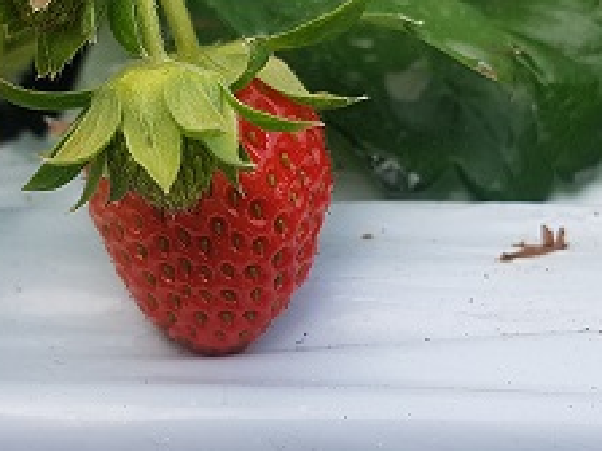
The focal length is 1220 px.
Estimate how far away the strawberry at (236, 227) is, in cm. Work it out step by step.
Endpoints: (117, 276), (327, 140)
True size ≈ 3.7 cm
Apparent size = √((327 - 117)² + (276 - 140)²) = 250 px
Depth = focal length · true size / apparent size = 1220 · 3.7 / 250 = 18.1 cm
